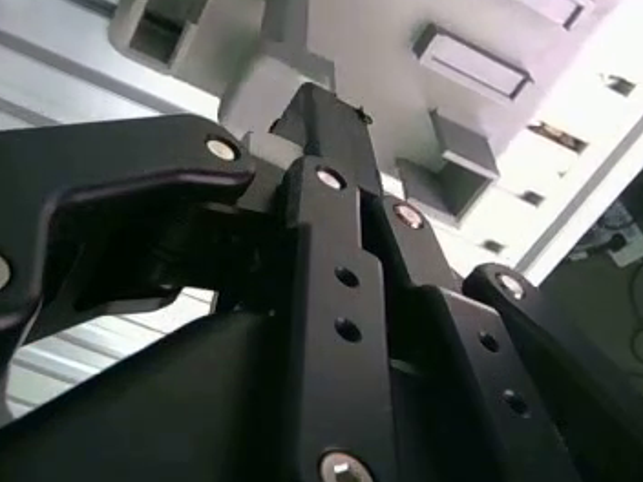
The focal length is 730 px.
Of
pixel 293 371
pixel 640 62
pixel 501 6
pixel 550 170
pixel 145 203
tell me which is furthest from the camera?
pixel 550 170

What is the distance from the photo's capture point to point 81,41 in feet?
1.187

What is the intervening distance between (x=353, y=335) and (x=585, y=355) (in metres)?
0.046

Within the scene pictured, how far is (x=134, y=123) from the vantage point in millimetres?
109

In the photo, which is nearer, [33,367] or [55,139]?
[55,139]

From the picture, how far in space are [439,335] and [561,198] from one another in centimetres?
35.1

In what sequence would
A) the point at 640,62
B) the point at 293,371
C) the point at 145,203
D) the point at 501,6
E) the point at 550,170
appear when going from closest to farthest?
1. the point at 293,371
2. the point at 145,203
3. the point at 501,6
4. the point at 640,62
5. the point at 550,170

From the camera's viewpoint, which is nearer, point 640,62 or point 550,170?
point 640,62

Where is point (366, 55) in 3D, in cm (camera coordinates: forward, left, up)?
(36.1, -2.3, 9.4)

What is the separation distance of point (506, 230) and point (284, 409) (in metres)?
0.386

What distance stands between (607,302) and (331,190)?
158.4 centimetres

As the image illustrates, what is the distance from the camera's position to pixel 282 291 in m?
0.097

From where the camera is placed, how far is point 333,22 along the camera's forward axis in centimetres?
35.0

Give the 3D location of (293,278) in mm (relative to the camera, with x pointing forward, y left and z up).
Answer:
(95, 4, -5)

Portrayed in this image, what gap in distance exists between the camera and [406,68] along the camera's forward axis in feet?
1.201

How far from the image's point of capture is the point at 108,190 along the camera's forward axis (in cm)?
9.4

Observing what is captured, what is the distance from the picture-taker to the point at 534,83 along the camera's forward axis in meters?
0.372

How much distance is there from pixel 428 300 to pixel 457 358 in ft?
0.044

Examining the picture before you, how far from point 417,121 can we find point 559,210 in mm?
110

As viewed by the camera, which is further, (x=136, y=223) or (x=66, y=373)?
(x=66, y=373)

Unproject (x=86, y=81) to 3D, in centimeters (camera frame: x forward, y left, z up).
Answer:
(37.6, 12.6, 8.6)

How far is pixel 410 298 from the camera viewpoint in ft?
0.361

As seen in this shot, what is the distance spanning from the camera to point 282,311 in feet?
0.305
